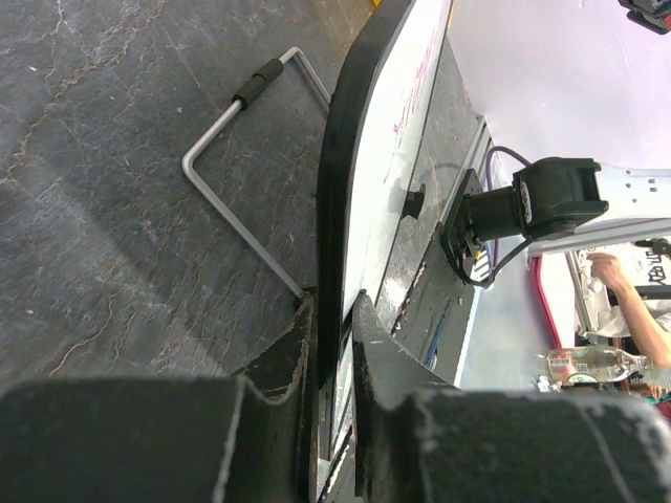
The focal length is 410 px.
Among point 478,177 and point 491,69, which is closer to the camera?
point 478,177

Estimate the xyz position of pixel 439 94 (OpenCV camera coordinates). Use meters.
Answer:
(0.136, -0.220, 0.571)

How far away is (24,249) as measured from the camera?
0.143 m

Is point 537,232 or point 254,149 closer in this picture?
point 254,149

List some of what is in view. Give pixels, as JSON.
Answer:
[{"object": "wire stand", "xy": [217, 126]}]

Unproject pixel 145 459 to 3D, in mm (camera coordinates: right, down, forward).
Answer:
(-15, 15, 30)

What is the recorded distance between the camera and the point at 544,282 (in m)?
0.840

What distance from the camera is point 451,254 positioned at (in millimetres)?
465

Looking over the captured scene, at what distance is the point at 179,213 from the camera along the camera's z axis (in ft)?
0.646

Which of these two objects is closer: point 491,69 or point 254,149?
point 254,149

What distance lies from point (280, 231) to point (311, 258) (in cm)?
3.2

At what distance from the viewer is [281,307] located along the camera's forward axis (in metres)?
0.241

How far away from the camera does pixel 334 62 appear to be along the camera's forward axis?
0.344m

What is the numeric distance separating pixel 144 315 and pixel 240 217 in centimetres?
7.6

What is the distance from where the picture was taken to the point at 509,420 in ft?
0.106

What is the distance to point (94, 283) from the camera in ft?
0.524

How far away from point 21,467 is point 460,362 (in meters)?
0.455

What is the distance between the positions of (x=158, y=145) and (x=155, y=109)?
18mm
